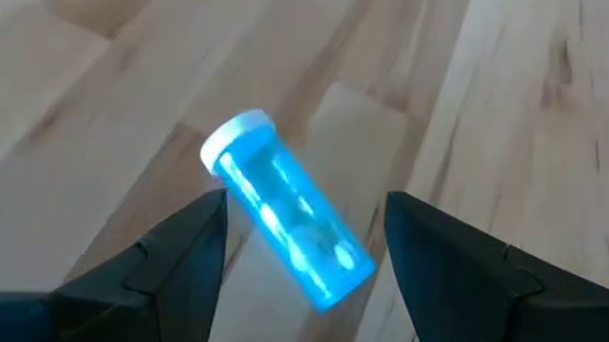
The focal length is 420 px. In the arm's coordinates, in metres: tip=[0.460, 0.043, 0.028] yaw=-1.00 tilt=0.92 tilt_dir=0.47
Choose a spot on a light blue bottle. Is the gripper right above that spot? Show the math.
Light blue bottle: at (286, 213)
Spot straight below the gripper: (299, 240)
Error right in the picture ≈ -0.004 m
Error up in the picture ≈ 0.007 m
Picture right, in the arm's axes = (cos(yaw), sin(yaw)) = (cos(-1.00), sin(-1.00)) = (0.540, -0.841)
Picture up, in the arm's axes = (-sin(yaw), cos(yaw)) = (0.841, 0.540)
Move = error right × picture right + error up × picture up = -0.004 × (0.540, -0.841) + 0.007 × (0.841, 0.540) = (0.004, 0.007) m
Goal = tip + move = (0.460, 0.043) + (0.004, 0.007) = (0.464, 0.050) m
Length of the move = √(0.004² + 0.007²) = 0.008 m
Lined up (within 0.02 m)? 0.008 < 0.02, so yes
